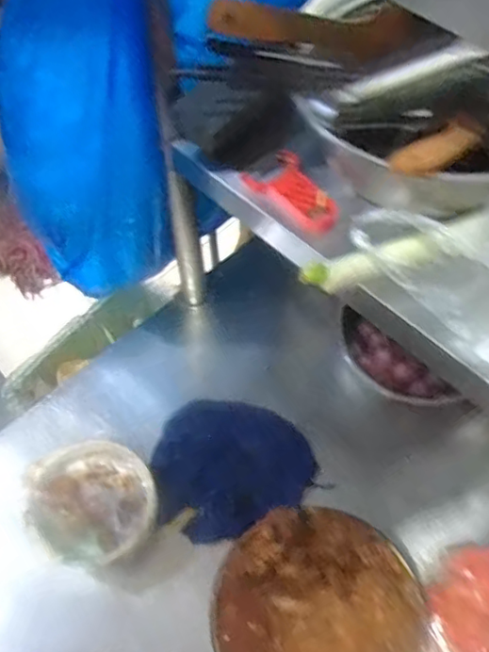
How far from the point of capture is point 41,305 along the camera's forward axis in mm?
1830

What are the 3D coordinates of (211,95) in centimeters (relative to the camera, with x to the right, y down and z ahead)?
(-3.0, -20.6, 56.2)

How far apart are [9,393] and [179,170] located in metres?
0.67

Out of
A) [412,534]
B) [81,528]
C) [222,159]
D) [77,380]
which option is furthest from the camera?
[77,380]

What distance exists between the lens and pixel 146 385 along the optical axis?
86.7 centimetres

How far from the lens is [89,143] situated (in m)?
0.63

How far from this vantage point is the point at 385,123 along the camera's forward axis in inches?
21.86

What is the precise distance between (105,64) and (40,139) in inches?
4.32

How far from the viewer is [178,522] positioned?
726mm

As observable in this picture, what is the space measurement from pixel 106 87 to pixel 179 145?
8.4 centimetres

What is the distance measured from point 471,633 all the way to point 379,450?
281mm

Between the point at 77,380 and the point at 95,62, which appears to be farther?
the point at 77,380

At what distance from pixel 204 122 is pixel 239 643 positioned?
513 mm

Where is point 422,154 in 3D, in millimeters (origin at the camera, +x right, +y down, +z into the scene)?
(139, -133, 486)

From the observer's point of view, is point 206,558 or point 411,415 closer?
point 206,558

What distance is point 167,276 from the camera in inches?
48.47

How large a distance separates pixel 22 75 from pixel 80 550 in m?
0.49

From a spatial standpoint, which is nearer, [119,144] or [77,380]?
[119,144]

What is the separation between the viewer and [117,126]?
2.030 ft

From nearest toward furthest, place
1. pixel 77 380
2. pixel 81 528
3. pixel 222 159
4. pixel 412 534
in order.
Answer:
pixel 222 159 → pixel 81 528 → pixel 412 534 → pixel 77 380

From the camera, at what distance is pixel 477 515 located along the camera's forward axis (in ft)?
2.51

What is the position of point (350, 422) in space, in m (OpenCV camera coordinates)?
(0.153, 0.140, 0.858)

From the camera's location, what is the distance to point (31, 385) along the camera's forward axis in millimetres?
1153
